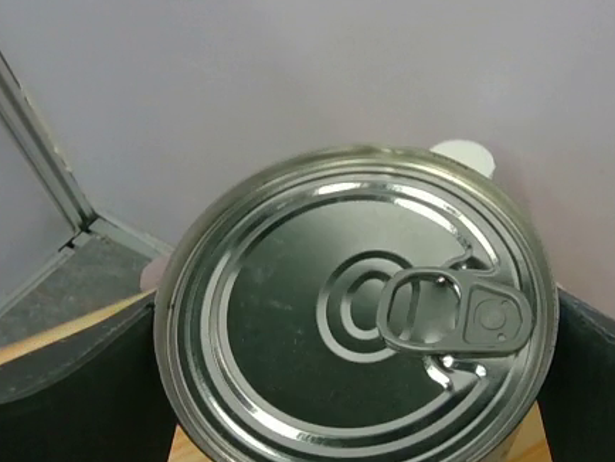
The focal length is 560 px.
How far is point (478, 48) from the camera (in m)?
0.280
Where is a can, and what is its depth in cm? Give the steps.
Pixel: (356, 326)
Edge pixels: (210, 208), (510, 445)
Size in pixels = sqrt((510 - 210)^2 + (445 - 208)^2) = 382 px
True size: about 7.9 cm
Distance from the camera = focal length * true size / size in pixels = 560 * 7.9 / 382 = 11.6 cm
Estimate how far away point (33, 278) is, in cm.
70.4
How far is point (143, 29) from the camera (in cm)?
42.3
